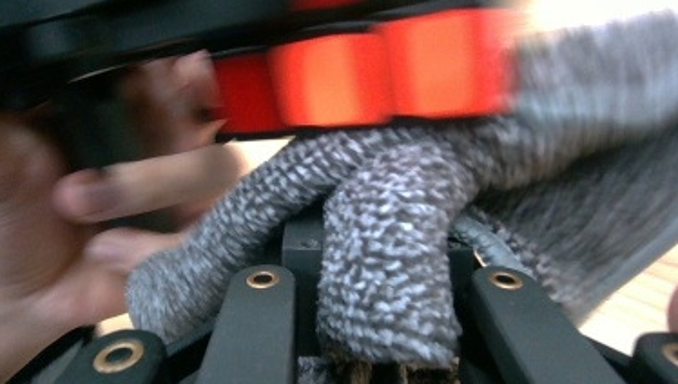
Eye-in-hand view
what depth is the grey cloth at [390, 249] at
Use a full sentence. Relative to the camera, the grey cloth at [390, 249] sits at a depth of 0.082 m.
is the point at [281, 274] behind the point at [91, 290] depth-wise no
delta depth the point at [67, 265] vs the point at [252, 308]? Use a full sentence. From the viewpoint, the point at [67, 265] is farther than the point at [252, 308] by approximately 0.058 m.
Say the depth of the point at [403, 198]. Use a full sentence. The distance from the camera to the point at [403, 198] is 0.086 m.
How far is the point at [91, 290] to the grey cloth at [390, 249]? Use a full sentence. The real-world distance between the point at [91, 290] and the grey cloth at [390, 249] is approximately 0.119 m.
